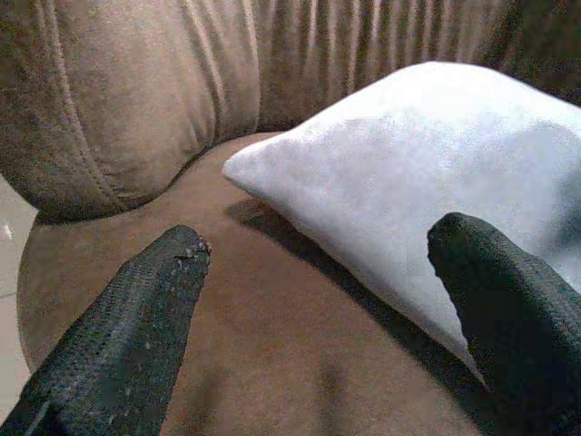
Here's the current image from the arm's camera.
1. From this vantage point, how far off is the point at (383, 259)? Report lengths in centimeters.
about 25.1 cm
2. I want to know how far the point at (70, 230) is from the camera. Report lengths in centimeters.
about 36.9 cm
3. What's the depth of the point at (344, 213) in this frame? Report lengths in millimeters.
about 268 mm
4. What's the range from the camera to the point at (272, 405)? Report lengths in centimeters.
about 25.6 cm
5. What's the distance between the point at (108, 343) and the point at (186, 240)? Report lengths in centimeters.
about 3.6 cm
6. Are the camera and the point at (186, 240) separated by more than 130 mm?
nope
